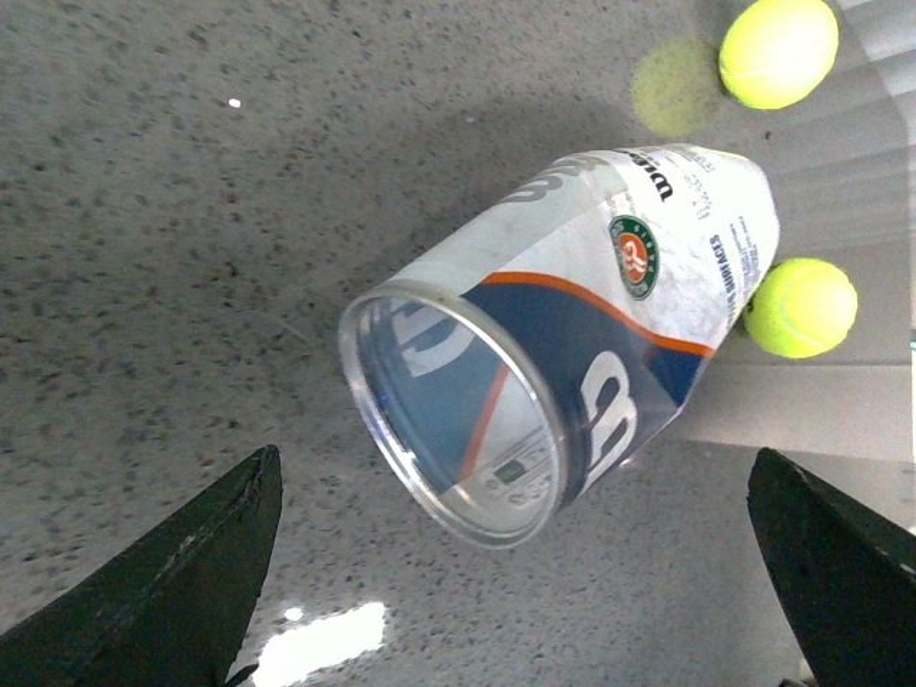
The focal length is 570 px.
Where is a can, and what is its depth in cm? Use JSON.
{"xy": [536, 347], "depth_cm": 12.6}
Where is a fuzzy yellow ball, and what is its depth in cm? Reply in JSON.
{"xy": [777, 53], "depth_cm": 34.5}
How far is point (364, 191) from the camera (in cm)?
17.6
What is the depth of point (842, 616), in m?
0.079
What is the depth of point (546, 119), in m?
0.244
